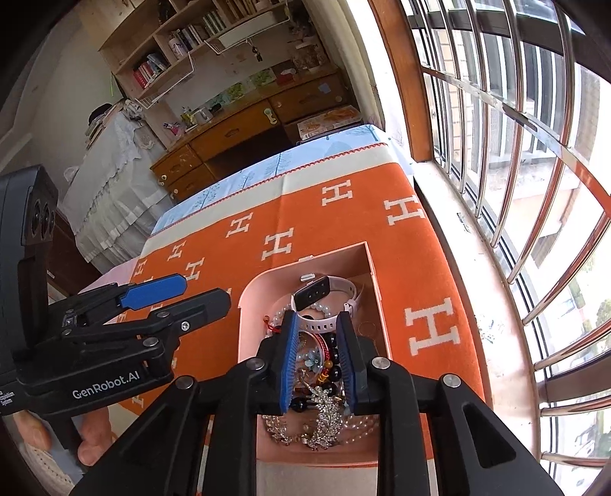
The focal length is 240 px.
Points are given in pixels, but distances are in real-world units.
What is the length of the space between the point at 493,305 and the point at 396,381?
1.902 ft

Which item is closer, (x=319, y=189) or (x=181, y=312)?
(x=181, y=312)

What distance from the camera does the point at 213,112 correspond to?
1.223 m

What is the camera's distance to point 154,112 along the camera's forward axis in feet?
3.461

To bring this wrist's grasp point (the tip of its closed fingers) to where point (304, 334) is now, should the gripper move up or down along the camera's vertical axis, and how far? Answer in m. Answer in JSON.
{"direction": "down", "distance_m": 0.034}

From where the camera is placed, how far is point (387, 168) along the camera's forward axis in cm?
32.8

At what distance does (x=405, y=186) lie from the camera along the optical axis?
293mm

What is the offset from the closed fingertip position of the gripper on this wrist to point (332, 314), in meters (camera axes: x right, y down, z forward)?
(0.015, 0.015, 0.101)

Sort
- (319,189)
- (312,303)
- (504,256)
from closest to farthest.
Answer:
(312,303), (319,189), (504,256)

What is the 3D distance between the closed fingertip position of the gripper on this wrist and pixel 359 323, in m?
0.095

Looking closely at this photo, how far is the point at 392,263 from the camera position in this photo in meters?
0.237

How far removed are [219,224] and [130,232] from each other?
59.95 inches

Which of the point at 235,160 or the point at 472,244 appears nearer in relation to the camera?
the point at 472,244

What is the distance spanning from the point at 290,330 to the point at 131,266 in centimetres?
109.7

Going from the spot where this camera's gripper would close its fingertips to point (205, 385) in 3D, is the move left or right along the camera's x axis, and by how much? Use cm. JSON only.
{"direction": "left", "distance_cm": 4.1}

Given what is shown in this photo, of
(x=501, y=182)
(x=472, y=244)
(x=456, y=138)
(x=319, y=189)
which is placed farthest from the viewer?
(x=501, y=182)

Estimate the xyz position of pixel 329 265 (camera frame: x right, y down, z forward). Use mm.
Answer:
(13, 3, 225)

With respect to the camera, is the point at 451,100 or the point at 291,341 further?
the point at 451,100

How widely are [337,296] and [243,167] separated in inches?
49.00

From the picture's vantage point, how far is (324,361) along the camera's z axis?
184mm

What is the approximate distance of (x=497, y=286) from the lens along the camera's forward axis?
0.479 m

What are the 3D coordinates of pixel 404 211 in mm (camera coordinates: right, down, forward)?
(108, -63, 269)

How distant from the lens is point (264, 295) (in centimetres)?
24.7

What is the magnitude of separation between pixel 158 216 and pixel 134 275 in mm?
1021

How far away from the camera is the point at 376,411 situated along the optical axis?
0.065 meters

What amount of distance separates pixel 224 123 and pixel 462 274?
3.892 ft

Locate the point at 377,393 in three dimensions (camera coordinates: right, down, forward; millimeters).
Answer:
(20, 43, 66)
